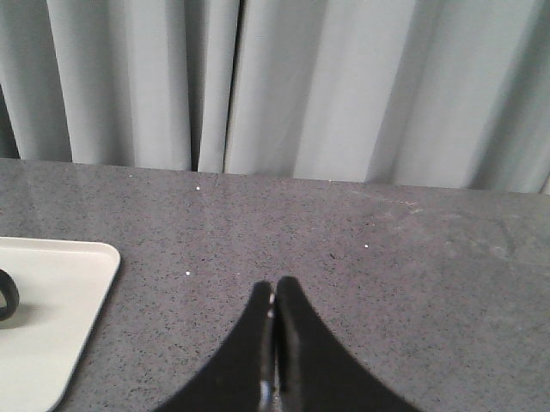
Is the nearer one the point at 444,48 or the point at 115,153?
the point at 444,48

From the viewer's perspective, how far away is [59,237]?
1.731ft

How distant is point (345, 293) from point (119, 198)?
341 millimetres

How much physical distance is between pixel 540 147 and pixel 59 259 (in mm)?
712

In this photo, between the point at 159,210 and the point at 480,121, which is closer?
the point at 159,210

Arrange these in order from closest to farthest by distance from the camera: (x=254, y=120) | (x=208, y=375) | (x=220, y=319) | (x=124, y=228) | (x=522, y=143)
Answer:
(x=208, y=375) < (x=220, y=319) < (x=124, y=228) < (x=254, y=120) < (x=522, y=143)

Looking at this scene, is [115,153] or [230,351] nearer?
[230,351]

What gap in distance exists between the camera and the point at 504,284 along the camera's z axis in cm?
52.4

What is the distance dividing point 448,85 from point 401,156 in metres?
0.134

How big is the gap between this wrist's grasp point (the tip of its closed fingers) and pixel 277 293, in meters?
0.012

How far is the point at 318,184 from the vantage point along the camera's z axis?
687 millimetres

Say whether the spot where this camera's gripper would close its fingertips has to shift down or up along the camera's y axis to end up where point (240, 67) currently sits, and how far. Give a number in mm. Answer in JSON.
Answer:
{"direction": "up", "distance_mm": 215}

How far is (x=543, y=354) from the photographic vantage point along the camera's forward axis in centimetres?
44.0

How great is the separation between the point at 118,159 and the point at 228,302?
1.211 ft

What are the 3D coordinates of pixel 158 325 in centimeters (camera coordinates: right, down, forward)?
(-11.5, 13.1, 43.0)

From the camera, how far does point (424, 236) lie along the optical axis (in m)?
0.595

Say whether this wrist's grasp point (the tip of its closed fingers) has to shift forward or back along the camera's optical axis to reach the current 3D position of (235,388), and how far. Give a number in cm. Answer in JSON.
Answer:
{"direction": "back", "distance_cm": 5.0}

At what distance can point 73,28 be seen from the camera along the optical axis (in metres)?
0.571

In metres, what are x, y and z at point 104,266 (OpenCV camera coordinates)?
(-0.192, 0.080, 0.487)

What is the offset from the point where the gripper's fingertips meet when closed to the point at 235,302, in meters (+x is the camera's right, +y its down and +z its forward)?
(-0.044, 0.085, 0.348)

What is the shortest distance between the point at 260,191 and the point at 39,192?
1.031ft

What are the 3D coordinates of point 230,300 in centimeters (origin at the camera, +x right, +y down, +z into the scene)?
(-4.6, 11.5, 46.6)

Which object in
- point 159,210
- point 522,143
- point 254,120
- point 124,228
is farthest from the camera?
point 522,143

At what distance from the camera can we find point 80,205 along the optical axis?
0.585 metres

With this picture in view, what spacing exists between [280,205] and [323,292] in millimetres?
176

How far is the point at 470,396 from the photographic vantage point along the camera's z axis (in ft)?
1.290

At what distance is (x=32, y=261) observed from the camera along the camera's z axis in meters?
0.484
